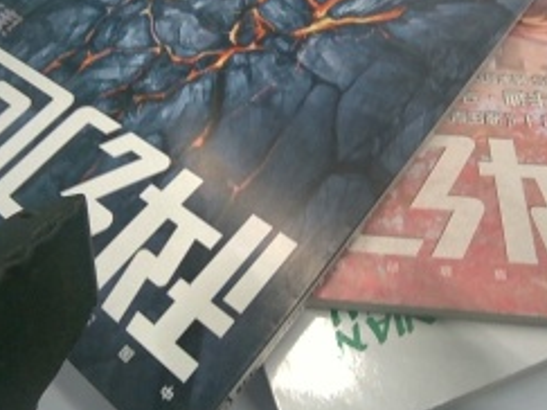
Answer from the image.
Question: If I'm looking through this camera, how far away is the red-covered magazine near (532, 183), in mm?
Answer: 134 millimetres

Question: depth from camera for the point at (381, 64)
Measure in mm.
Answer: 149 millimetres

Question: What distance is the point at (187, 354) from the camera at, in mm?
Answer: 110 millimetres

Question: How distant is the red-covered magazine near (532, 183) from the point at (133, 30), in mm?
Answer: 135 millimetres

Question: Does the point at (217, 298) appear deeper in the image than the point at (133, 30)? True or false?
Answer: false

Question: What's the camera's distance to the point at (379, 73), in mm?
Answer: 148 millimetres

